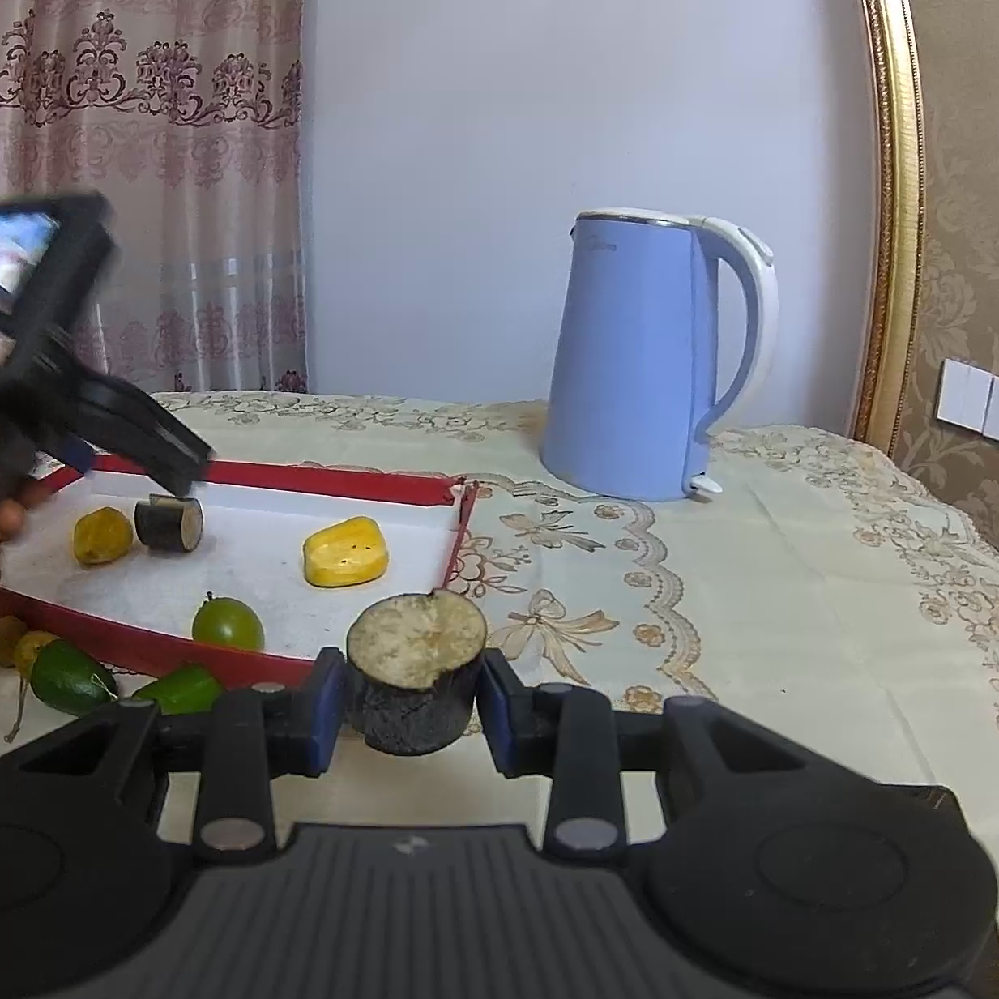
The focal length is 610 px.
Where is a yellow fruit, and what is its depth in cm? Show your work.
Location: (344, 553)
Endpoints: (304, 561), (386, 544)
Size in the image = √((386 - 304)² + (561 - 544)²) = 84 px
Physical size ≈ 4.8 cm
Depth = focal length · physical size / size in the image = 610 · 4.8 / 84 = 34.9 cm
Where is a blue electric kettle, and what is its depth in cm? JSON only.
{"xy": [637, 411], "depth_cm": 44.7}
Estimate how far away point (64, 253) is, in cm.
17.8
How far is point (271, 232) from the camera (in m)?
1.34
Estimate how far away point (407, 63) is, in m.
1.05
